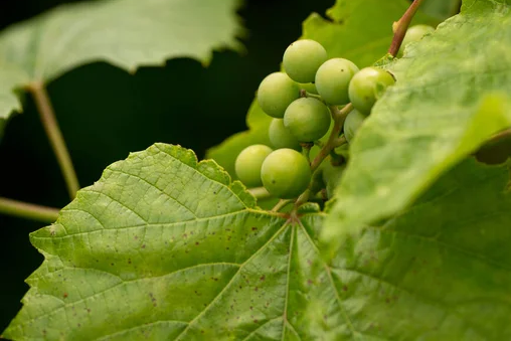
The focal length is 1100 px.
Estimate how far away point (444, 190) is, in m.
0.209
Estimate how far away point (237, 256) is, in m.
0.221
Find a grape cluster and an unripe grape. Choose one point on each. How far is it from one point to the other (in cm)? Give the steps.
Grape cluster: at (308, 116), depth ≈ 22.6 cm
Unripe grape: at (286, 173), depth ≈ 22.3 cm
Offset across the image ≈ 1.2 cm
Depth offset = 22.6 - 22.3 = 0.3 cm
Straight-line distance = √(offset across the image² + depth offset²) = √(1.2² + 0.3²) = 1.2 cm
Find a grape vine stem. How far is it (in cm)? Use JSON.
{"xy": [54, 136], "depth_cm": 32.3}
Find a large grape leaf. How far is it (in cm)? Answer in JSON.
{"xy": [340, 39], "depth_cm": 28.1}
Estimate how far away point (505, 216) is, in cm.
20.6
